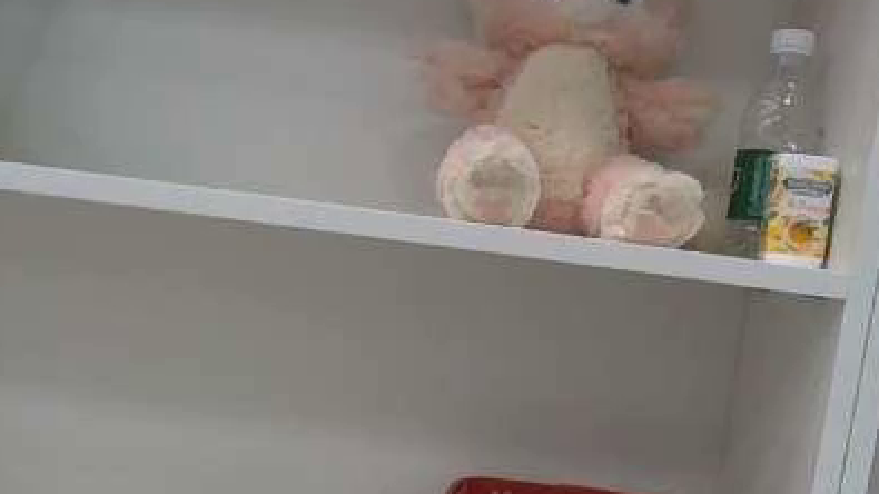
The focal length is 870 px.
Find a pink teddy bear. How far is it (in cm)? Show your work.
Position in the image: (557, 92)
Edges: (427, 66), (702, 88)
Apparent size = √((702 - 427)² + (88 - 66)²) = 276 px
True size ≈ 21.8 cm
Depth = focal length × true size / apparent size = 870 × 21.8 / 276 = 68.7 cm
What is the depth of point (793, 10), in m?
0.778
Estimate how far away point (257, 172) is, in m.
0.801
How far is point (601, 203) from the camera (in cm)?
63.2
